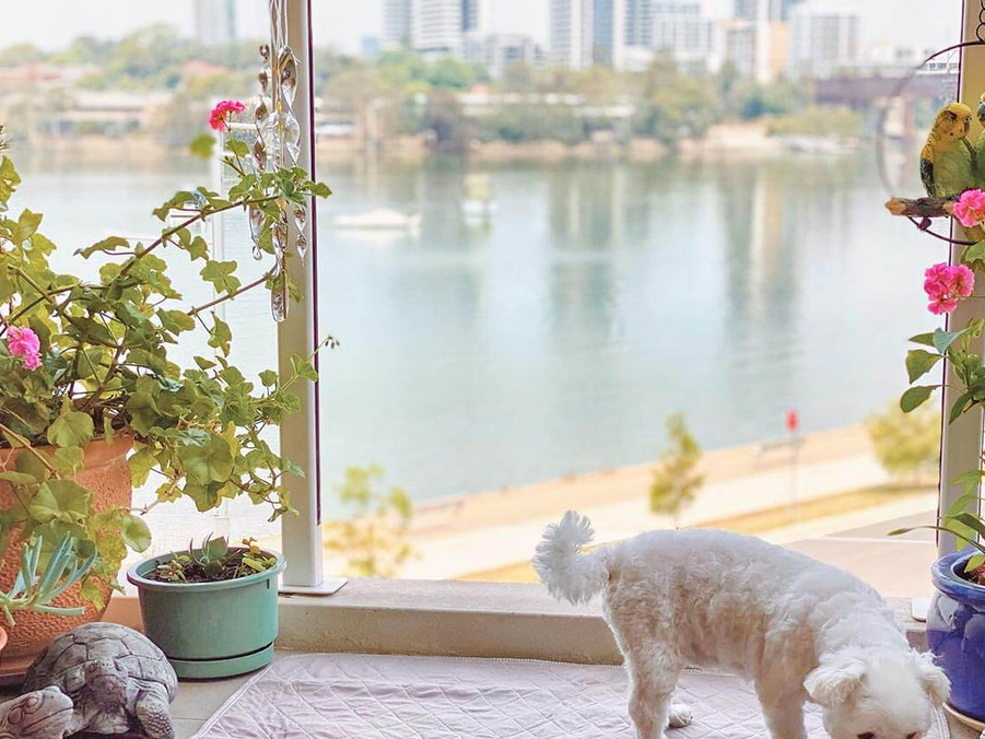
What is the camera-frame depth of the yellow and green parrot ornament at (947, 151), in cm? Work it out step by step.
Edge pixels: (947, 103), (950, 200)
Actual span parallel to the image plane ~ 17.4 cm
Apparent span = sqrt((950 - 947)**2 + (200 - 103)**2) = 97 px
Focal length ~ 1400 px
Depth = focal length * actual span / apparent span = 1400 * 17.4 / 97 = 251.1 cm
